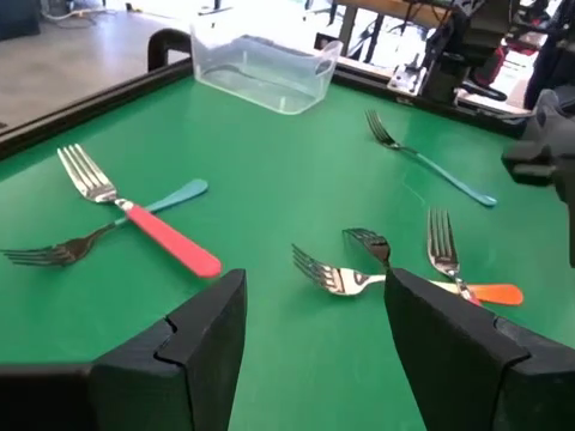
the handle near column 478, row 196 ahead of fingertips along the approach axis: 33 cm.
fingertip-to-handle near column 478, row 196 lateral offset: Right: 21 cm.
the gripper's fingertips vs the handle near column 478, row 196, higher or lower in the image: Lower.
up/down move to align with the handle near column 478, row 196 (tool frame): Down: 7 cm.
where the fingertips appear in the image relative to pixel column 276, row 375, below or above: Above.
